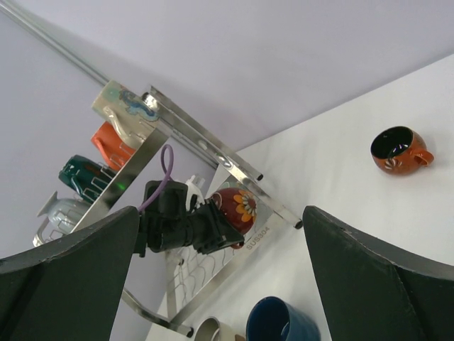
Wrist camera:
Distance from the fingertips to the red flowered mug at 237,204: 41.9 cm.
Along the gripper's pointing direction, the cup at 407,154 lies ahead of the fingertips by 23.1 cm.
To center on the cup at 407,154, the arm must translate right.
For the fingers to line up with the navy mug at 273,321, the hand should shift 8.4 cm right.
The navy mug at 273,321 lies ahead of the gripper tips, along the gripper axis, by 2.8 cm.
